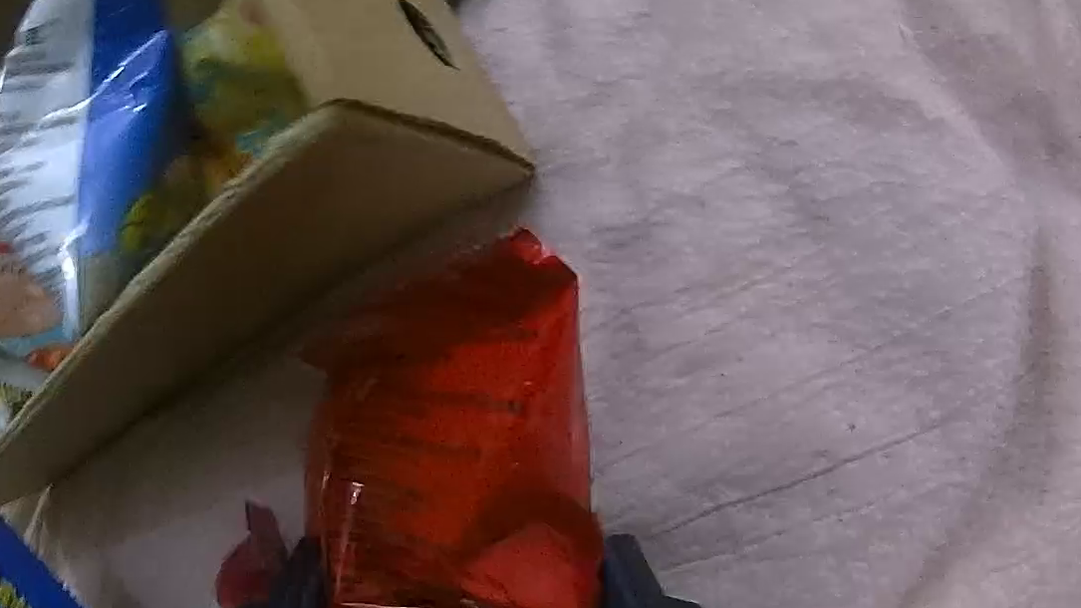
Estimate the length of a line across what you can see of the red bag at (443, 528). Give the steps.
Real span ≈ 4.4 cm
Edge pixels: (322, 546), (590, 507)
Span in pixels = sqrt((590 - 322)^2 + (546 - 507)^2) = 271 px
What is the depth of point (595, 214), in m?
0.130
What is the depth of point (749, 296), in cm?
11.2
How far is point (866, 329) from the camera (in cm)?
10.0
